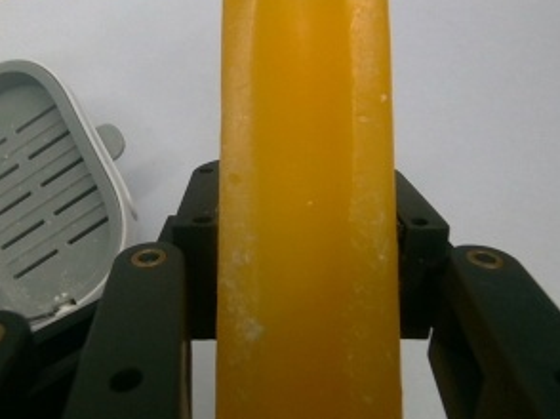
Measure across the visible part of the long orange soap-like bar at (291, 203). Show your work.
True span ≈ 3.2 cm
Opposite edges: (220, 203), (395, 203)
Apparent span = 395 - 220 = 175 px
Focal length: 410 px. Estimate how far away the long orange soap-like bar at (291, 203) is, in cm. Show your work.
Depth = focal length * true span / apparent span = 410 * 3.2 / 175 = 7.5 cm
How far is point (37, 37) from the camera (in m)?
0.26
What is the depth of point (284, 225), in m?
0.07
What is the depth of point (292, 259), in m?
0.07
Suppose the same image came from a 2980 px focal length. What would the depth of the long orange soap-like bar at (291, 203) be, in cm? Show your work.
Depth = focal length * true span / apparent span = 2980 * 3.2 / 175 = 54.5 cm
